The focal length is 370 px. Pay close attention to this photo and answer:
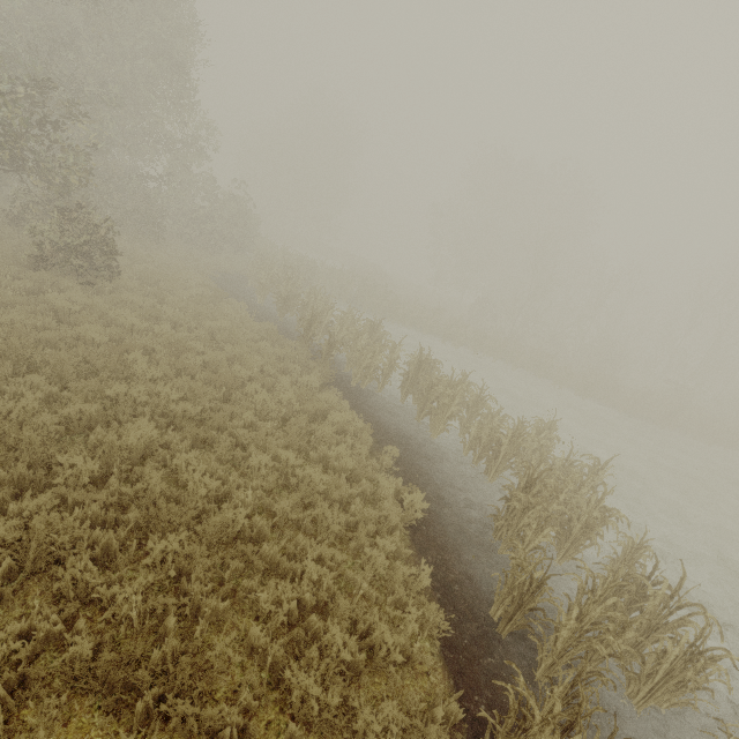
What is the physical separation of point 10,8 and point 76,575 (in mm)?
20700

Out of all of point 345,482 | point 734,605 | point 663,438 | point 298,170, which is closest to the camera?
point 345,482

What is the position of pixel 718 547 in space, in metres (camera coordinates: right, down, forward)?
(10.90, 5.57, 11.53)

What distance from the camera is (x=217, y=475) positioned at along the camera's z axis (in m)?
6.23

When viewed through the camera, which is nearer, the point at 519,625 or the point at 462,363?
the point at 519,625

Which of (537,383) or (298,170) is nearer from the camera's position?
(537,383)

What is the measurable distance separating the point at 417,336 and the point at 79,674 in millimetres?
21681

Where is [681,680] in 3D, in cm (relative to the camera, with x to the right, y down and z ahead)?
(428, 427, 507)

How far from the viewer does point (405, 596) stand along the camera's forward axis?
5297 mm

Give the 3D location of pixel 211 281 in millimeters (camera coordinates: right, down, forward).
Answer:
(-7778, -4359, 18234)

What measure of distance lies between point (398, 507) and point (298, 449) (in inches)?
101

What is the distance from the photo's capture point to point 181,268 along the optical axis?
16641 millimetres

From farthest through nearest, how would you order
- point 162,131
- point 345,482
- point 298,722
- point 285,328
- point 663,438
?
point 663,438
point 162,131
point 285,328
point 345,482
point 298,722

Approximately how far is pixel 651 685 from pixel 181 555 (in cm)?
671

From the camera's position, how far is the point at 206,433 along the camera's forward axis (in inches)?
289

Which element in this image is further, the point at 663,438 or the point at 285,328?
the point at 663,438

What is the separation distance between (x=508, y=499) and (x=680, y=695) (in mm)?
3407

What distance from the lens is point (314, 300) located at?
15.9m

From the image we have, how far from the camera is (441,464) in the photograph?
9.80 m

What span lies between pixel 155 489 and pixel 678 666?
7653 mm

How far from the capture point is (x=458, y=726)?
14.1 ft
